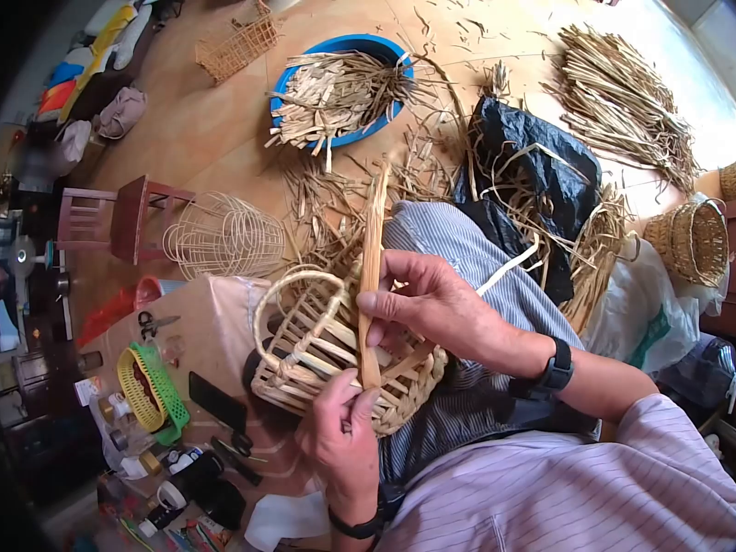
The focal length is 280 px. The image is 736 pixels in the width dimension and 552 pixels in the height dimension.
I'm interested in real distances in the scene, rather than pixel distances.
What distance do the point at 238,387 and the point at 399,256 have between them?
0.425 metres

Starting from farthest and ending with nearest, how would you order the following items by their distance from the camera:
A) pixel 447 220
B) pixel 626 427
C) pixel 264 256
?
pixel 264 256
pixel 447 220
pixel 626 427

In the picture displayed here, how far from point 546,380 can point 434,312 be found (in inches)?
5.06

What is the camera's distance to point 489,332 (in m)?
0.210

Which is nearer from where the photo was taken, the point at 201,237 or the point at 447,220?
the point at 447,220

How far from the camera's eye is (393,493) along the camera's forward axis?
27.5cm

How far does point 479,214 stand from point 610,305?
51.9cm

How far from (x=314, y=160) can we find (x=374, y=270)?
2.402ft

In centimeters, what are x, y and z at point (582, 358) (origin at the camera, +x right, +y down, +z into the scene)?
(21.0, 8.1, 21.1)

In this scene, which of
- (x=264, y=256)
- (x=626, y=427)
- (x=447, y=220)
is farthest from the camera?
(x=264, y=256)

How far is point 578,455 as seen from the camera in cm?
17.6

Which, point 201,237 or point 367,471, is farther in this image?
point 201,237

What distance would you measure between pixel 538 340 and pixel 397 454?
0.900ft

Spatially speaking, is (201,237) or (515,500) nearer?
(515,500)

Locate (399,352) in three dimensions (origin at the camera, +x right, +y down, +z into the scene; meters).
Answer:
(0.033, 0.083, 0.295)

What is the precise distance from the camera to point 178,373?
510 mm

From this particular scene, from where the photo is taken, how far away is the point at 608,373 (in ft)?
0.665

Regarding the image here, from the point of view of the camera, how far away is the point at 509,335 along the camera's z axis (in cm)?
21.3

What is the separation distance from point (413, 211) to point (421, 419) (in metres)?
0.289

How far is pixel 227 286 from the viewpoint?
518 mm

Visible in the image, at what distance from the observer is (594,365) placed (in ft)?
0.679

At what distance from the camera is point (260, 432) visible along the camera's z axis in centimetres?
47.2

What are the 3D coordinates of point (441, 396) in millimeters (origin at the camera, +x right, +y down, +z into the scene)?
(99, 165, 352)
